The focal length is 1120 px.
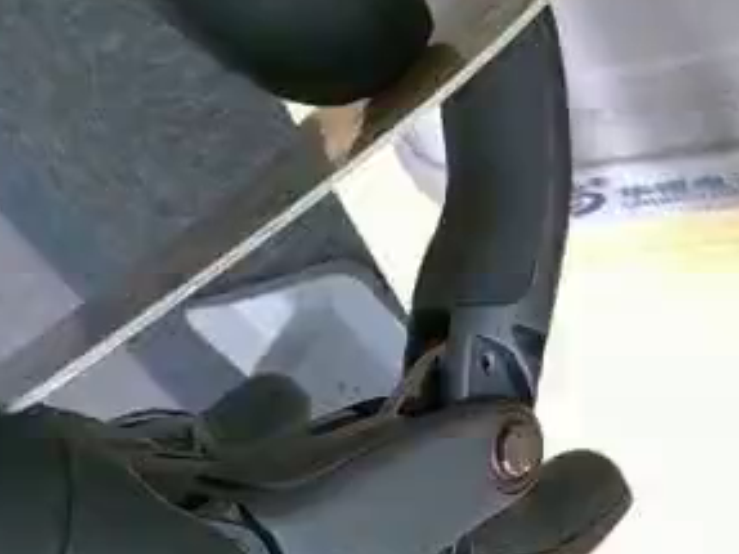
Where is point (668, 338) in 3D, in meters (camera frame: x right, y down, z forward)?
(0.071, 0.014, 0.263)

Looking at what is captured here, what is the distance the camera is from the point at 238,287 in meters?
1.640

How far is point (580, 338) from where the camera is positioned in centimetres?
27.1

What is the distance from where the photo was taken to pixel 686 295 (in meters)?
0.251

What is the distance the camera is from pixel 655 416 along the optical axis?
288 mm

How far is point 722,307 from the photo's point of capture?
0.251m

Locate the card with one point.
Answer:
(382, 101)

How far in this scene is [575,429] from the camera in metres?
0.300

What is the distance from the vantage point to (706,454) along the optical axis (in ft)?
0.966

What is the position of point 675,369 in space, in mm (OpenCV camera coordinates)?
(75, 22, 271)

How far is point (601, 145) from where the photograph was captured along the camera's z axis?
0.187 meters
